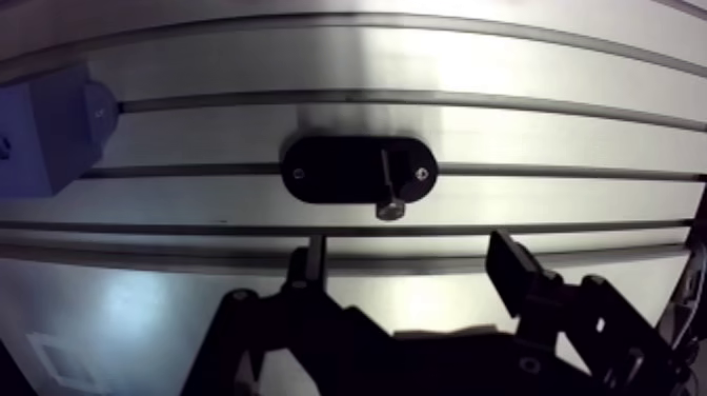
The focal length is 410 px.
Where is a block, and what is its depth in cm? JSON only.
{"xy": [43, 132], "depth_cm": 19.6}
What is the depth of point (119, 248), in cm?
30.8
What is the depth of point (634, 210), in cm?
28.7
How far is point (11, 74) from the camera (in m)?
0.237
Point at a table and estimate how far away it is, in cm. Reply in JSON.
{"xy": [475, 126], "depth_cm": 26.0}
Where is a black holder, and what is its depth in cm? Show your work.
Pixel: (325, 169)
Edge pixels: (281, 174), (435, 180)
Size in pixels = √((435 − 281)² + (180 − 174)²) = 154 px
Actual size ≈ 10.3 cm
Distance from the camera = focal length × actual size / size in pixels = 410 × 10.3 / 154 = 27.4 cm
